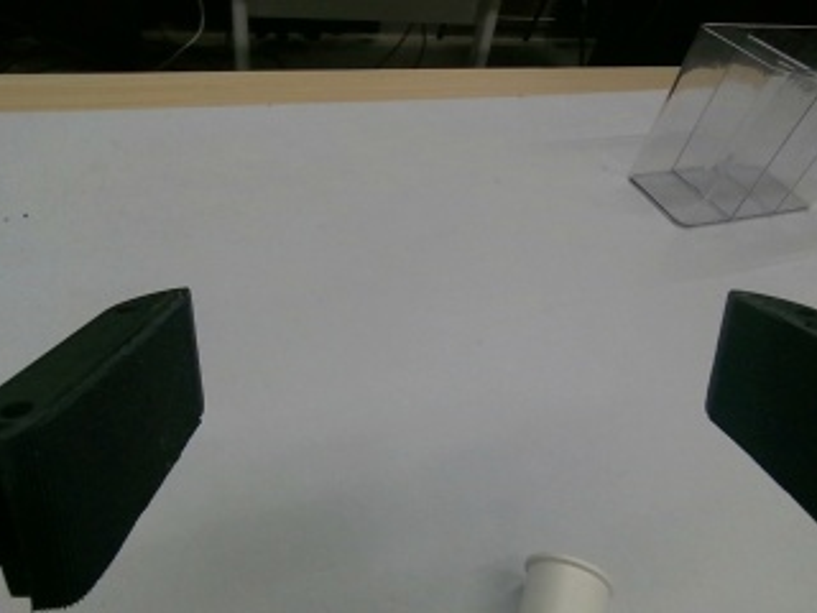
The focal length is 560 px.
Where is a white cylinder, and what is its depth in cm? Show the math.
Location: (568, 586)
Opposite edges: (527, 583), (608, 583)
Apparent size = 608 − 527 = 81 px
Actual size ≈ 2.4 cm
Distance from the camera = focal length × actual size ÷ apparent size = 560 × 2.4 ÷ 81 = 16.6 cm
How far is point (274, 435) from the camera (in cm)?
20.3
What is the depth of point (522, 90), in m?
0.482
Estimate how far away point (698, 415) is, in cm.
24.3
